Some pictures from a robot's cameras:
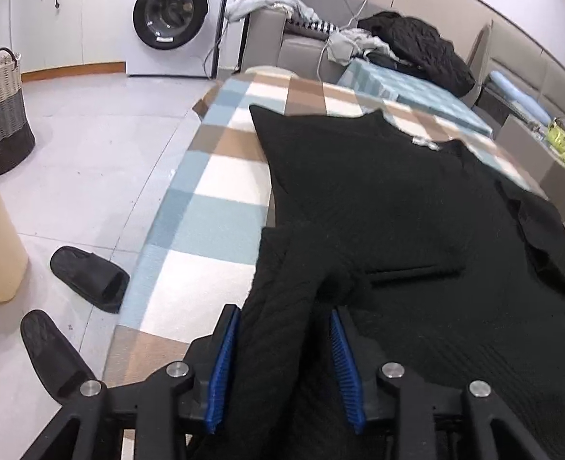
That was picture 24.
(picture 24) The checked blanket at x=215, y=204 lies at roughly 27 centimeters from the camera.
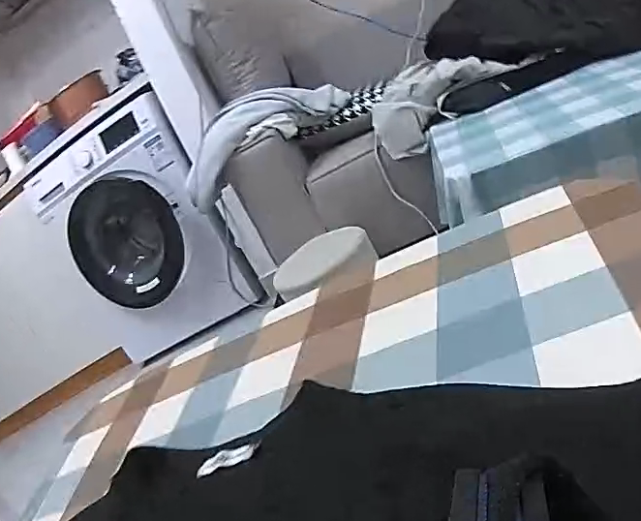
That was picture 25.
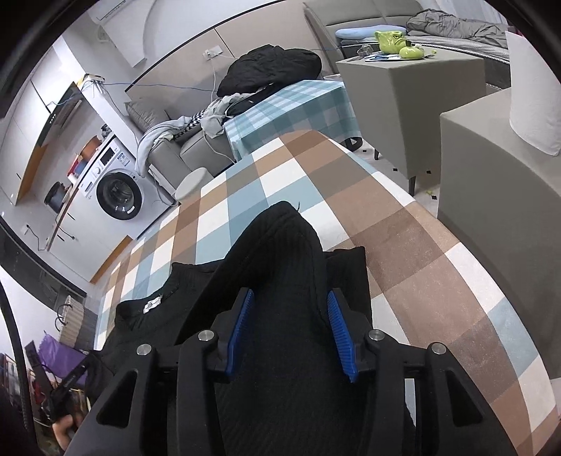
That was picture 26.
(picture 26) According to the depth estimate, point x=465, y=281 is 12 centimeters from the camera.
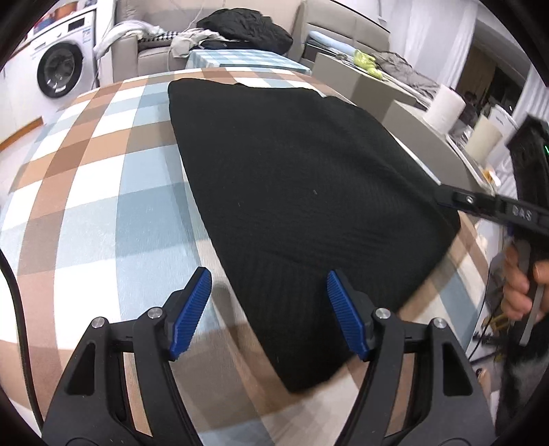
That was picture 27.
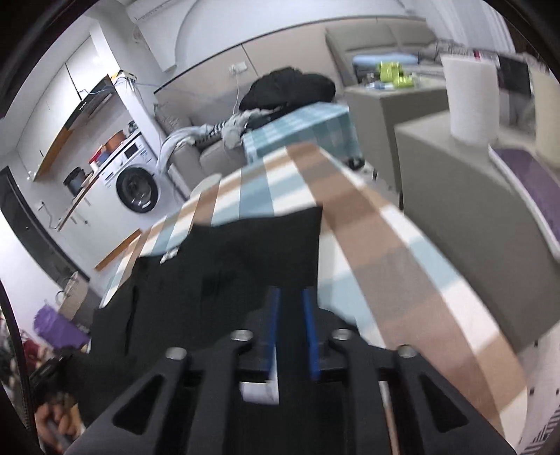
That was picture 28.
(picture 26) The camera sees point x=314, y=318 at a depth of 15 centimeters.
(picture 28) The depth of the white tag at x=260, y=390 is 14 centimeters.
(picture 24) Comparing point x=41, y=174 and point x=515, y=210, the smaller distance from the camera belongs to point x=515, y=210.
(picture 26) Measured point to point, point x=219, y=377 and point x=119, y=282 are 53 centimeters apart.
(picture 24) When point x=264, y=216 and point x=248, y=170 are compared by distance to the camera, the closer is point x=264, y=216.
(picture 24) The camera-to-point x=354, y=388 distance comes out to 7 centimeters.
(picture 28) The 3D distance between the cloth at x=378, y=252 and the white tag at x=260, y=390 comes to 17 centimeters.
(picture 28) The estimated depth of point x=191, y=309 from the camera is 24 centimeters.
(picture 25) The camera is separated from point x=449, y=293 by 46 centimeters.
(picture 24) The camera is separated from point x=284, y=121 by 36 centimeters.
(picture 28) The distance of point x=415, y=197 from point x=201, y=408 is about 39 centimeters.
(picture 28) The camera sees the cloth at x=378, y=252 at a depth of 21 centimeters.
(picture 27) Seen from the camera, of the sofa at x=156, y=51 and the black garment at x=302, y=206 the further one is the sofa.
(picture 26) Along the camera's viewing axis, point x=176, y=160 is 135 centimeters out.
